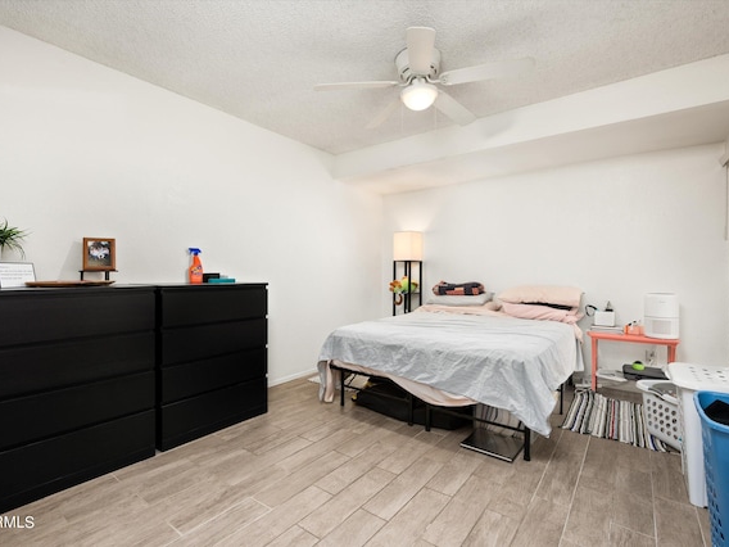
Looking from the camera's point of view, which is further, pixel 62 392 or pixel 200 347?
pixel 200 347

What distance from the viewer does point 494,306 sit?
164 inches

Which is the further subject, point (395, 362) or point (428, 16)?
point (395, 362)

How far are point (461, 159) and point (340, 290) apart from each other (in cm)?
211

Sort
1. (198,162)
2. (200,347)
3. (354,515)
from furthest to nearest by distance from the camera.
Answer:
(198,162)
(200,347)
(354,515)

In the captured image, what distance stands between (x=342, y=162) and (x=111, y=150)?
99.0 inches

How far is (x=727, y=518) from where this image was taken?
1.39 m

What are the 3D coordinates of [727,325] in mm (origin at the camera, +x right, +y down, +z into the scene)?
(3163, 454, 3325)

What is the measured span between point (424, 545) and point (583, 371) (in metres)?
2.84

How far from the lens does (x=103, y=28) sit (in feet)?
7.08

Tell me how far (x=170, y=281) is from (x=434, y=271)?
3261 millimetres

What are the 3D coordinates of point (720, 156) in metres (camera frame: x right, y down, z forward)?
(3.11, -1.03, 3.32)

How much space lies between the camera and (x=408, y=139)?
395 cm

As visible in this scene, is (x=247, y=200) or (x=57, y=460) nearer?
(x=57, y=460)

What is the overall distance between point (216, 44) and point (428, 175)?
269 cm

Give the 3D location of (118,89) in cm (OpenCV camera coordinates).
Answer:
(-178, -133, 261)

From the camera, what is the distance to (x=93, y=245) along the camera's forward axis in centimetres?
243

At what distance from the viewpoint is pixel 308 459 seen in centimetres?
227

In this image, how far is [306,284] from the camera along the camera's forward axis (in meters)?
4.21

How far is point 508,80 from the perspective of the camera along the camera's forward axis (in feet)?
9.14

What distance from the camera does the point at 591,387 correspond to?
11.7 feet

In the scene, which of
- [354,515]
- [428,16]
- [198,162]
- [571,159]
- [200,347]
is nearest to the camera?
[354,515]

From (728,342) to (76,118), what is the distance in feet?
17.8
